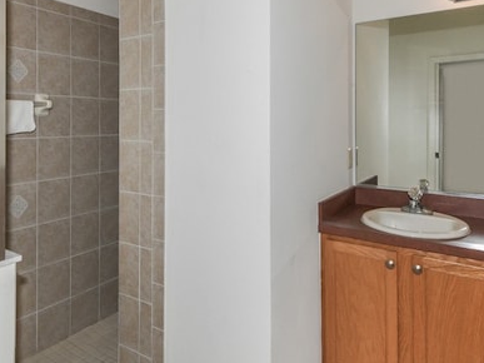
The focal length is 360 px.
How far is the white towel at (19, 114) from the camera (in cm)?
201.6
